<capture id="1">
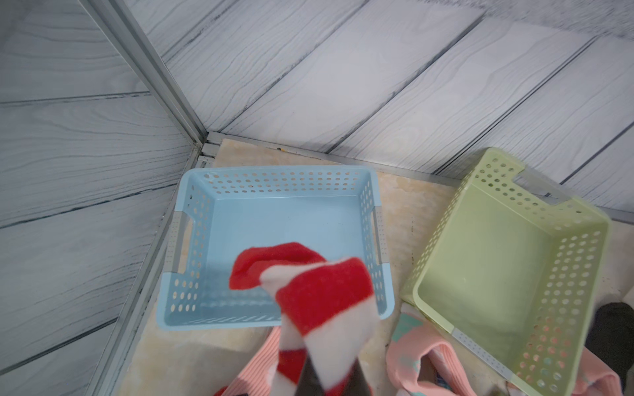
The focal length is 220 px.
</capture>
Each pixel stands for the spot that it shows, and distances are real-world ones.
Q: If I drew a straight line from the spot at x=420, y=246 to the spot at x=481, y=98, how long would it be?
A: 22.9 centimetres
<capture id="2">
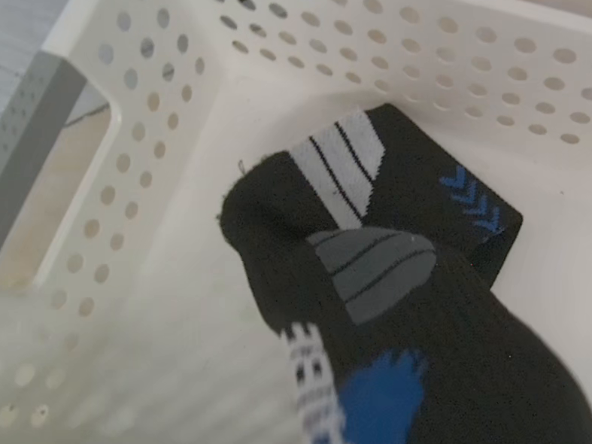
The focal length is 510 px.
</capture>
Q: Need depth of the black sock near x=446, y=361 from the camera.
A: 15.1 centimetres
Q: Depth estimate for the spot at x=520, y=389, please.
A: 14.1 centimetres
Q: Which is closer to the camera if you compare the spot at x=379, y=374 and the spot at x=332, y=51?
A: The spot at x=379, y=374
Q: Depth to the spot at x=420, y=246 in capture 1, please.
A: 39.6 centimetres
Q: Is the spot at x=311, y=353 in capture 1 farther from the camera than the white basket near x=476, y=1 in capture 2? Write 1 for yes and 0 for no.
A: 0
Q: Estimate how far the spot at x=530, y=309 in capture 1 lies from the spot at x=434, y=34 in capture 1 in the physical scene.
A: 42.0 centimetres
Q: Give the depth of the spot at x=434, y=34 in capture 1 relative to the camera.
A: 25.7 centimetres
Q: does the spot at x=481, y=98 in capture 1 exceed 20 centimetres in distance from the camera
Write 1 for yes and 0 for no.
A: 1
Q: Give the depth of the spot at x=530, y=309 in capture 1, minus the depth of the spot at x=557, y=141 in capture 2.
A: 15.9 centimetres
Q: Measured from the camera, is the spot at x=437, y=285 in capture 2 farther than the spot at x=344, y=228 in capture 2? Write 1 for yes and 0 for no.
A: 0
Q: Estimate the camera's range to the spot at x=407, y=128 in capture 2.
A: 23.0 centimetres
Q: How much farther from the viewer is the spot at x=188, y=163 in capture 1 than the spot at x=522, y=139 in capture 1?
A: 10.9 centimetres
